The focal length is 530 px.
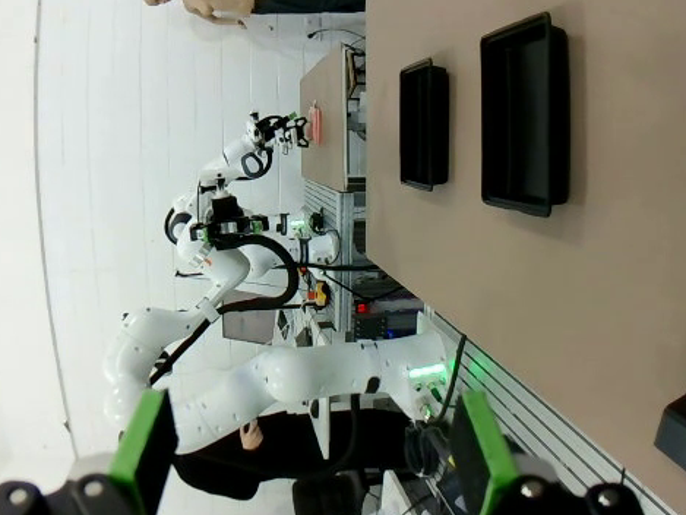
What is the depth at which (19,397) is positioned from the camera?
3368 mm

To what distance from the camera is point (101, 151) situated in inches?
127.94

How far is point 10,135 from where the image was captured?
9.857ft

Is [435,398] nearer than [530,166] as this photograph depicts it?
No

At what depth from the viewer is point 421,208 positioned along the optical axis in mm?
842

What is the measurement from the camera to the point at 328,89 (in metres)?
2.24

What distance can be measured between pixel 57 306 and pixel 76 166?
3.382 ft

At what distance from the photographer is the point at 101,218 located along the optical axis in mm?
3352

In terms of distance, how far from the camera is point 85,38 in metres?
3.03

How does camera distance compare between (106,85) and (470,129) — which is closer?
(470,129)

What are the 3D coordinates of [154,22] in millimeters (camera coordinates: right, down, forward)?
(-1270, -1611, 3163)

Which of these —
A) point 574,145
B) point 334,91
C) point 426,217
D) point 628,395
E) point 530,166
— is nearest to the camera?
point 628,395

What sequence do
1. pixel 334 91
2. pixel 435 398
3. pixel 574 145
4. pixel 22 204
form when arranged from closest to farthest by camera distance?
1. pixel 574 145
2. pixel 435 398
3. pixel 334 91
4. pixel 22 204

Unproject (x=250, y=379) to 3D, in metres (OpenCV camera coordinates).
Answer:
(-0.180, 0.242, 1.004)

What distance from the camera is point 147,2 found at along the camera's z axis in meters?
2.83

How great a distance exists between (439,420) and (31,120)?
10.830 feet

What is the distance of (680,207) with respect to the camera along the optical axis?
0.33m

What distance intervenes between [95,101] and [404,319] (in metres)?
2.50

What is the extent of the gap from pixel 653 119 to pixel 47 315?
3.84 m

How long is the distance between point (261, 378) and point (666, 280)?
803 millimetres

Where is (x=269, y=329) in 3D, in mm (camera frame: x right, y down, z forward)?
(-467, 466, 3317)

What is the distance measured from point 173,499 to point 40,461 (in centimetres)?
115.0

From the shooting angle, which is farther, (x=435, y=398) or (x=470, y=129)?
(x=435, y=398)
